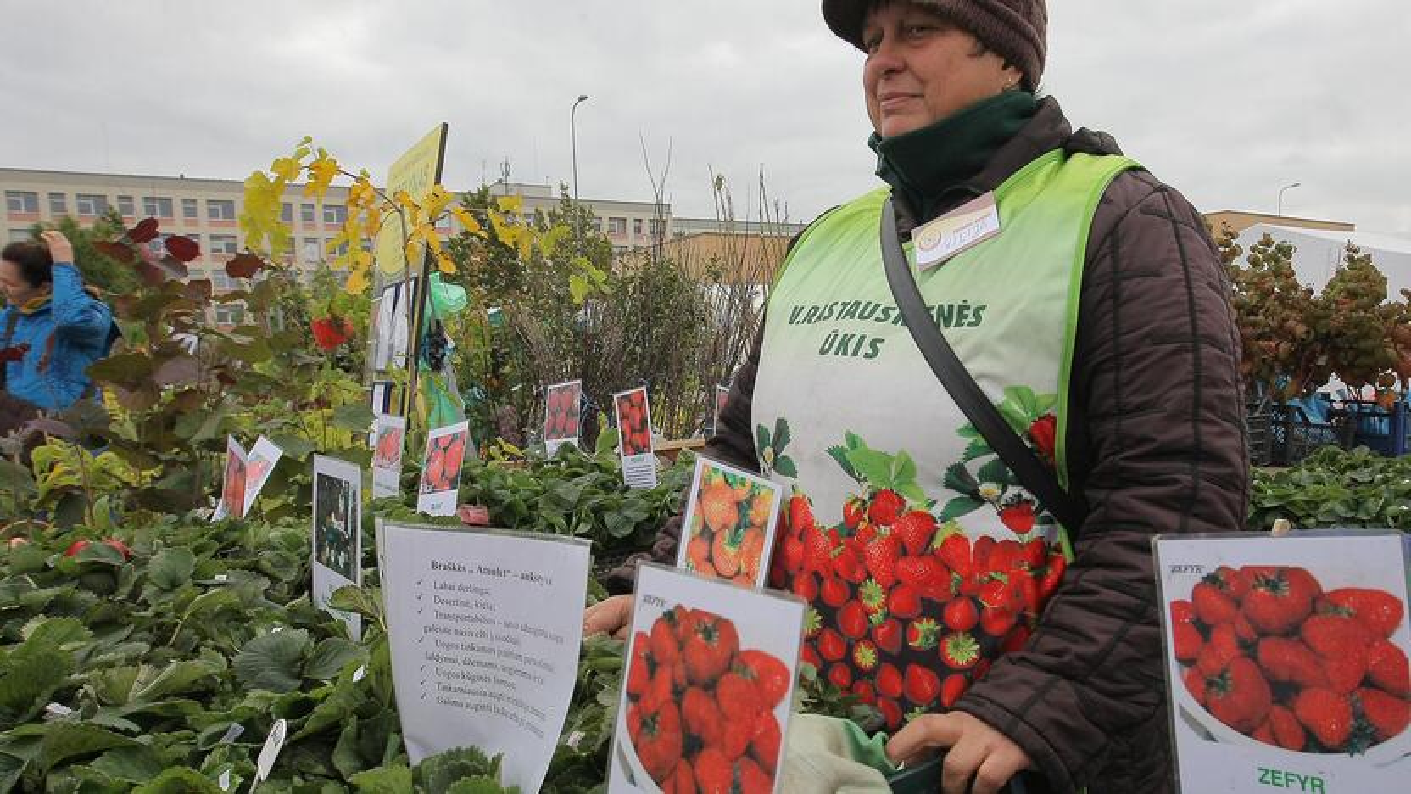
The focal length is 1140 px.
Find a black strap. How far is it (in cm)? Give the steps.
Location: (970, 389)
Opposite edges: (882, 206), (1072, 535)
Size in the image = sqrt((1072 - 882)^2 + (535 - 206)^2) = 380 px
Actual size: about 34.6 cm
Distance from the camera = focal length * actual size / size in the image = 1140 * 34.6 / 380 = 103.8 cm
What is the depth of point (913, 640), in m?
1.088
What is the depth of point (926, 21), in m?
1.106
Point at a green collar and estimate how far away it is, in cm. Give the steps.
Location: (948, 150)
Opposite edges: (889, 184), (1037, 100)
Size in the image = sqrt((1037 - 889)^2 + (184 - 100)^2) = 170 px
Actual size: about 16.8 cm
Distance from the camera = focal length * actual size / size in the image = 1140 * 16.8 / 170 = 112.7 cm
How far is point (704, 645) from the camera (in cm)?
74.9
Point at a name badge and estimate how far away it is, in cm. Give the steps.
Location: (955, 231)
Opposite edges: (916, 255), (996, 207)
Size in the image = sqrt((996 - 916)^2 + (255 - 207)^2) = 93 px
Actual size: about 9.0 cm
Distance from the camera = focal length * actual size / size in the image = 1140 * 9.0 / 93 = 110.3 cm
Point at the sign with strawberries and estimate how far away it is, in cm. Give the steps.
Location: (728, 525)
Opposite edges: (726, 465), (731, 581)
Size in the image = sqrt((731 - 726)^2 + (581 - 465)^2) = 116 px
Actual size: about 12.2 cm
Distance from the camera = focal length * actual size / size in the image = 1140 * 12.2 / 116 = 119.9 cm
